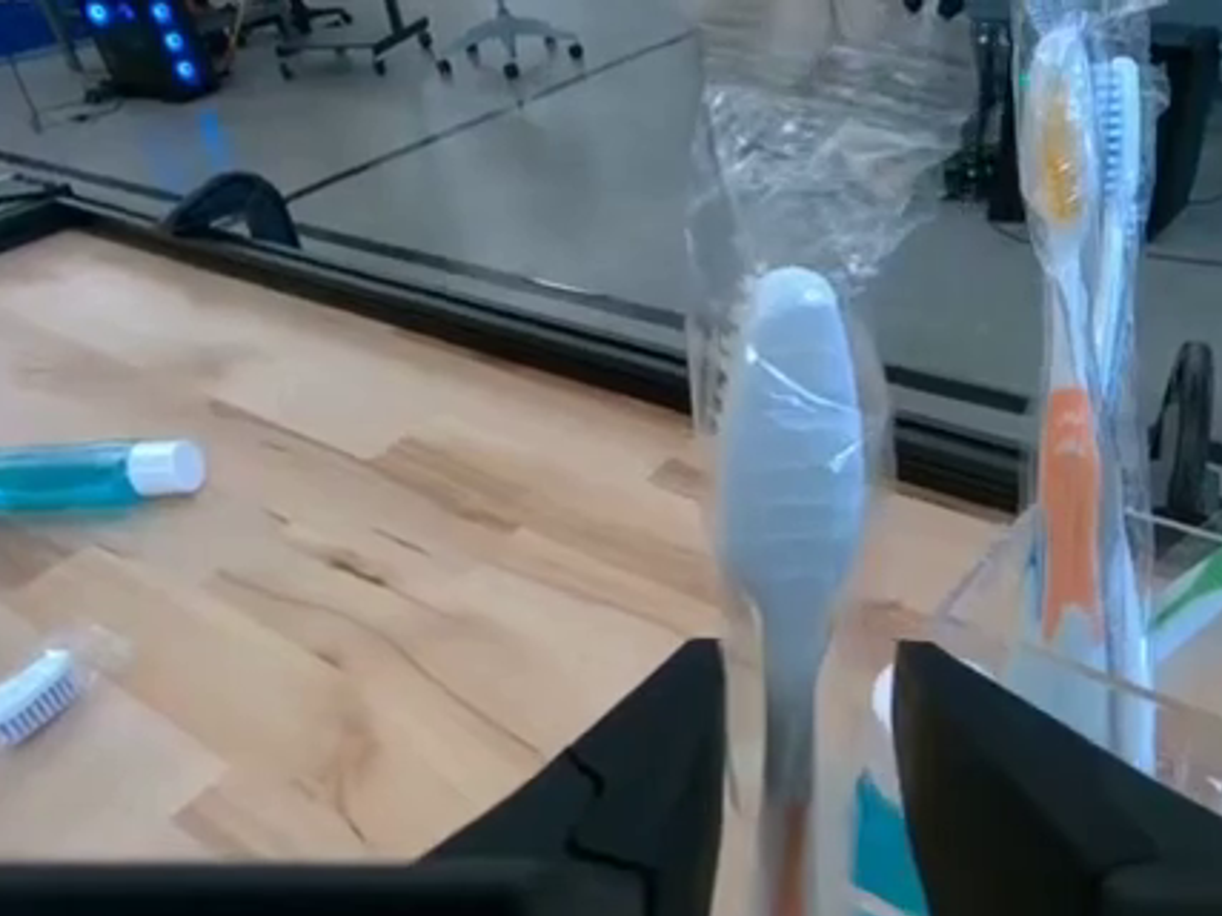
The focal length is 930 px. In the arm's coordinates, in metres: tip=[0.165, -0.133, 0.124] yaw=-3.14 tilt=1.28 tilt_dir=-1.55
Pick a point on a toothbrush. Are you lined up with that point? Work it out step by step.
Toothbrush: pixel (24, 702)
Where the gripper would land, going straight down: (811, 678)
Gap right in the picture ≈ -0.238 m
Gap up in the picture ≈ 0.118 m (measured parallel to the ground, though from here the point appears below the landing spot)
Picture right, in the arm's axes = (cos(yaw), sin(yaw)) = (cos(-3.14), sin(-3.14)) = (-1.000, -0.002)
Picture up, in the arm's axes = (-sin(yaw), cos(yaw)) = (0.002, -1.000)
Move = gap right * picture right + gap up * picture up = -0.238 * (-1.000, -0.002) + 0.118 * (0.002, -1.000) = (0.238, -0.118) m
Goal = tip + move = (0.165, -0.133) + (0.238, -0.118) = (0.403, -0.251) m
Length of the move = sqrt(0.238^2 + (-0.118)^2) = 0.266 m
Lined up (within 0.02 m)? 0.266 >= 0.02, so no
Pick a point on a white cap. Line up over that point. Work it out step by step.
White cap: pixel (164, 468)
Where the gripper would land, going straight down: (811, 678)
Gap right in the picture ≈ -0.250 m
Gap up in the picture ≈ 0.240 m
Picture right, in the arm's axes = (cos(yaw), sin(yaw)) = (cos(-3.14), sin(-3.14)) = (-1.000, -0.002)
Picture up, in the arm's axes = (-sin(yaw), cos(yaw)) = (0.002, -1.000)
Move = gap right * picture right + gap up * picture up = -0.250 * (-1.000, -0.002) + 0.240 * (0.002, -1.000) = (0.250, -0.239) m
Goal = tip + move = (0.165, -0.133) + (0.250, -0.239) = (0.415, -0.372) m
Length of the move = sqrt(0.250^2 + (-0.239)^2) = 0.346 m
Lined up before the move (within 0.02 m)? 0.346 >= 0.02, so no
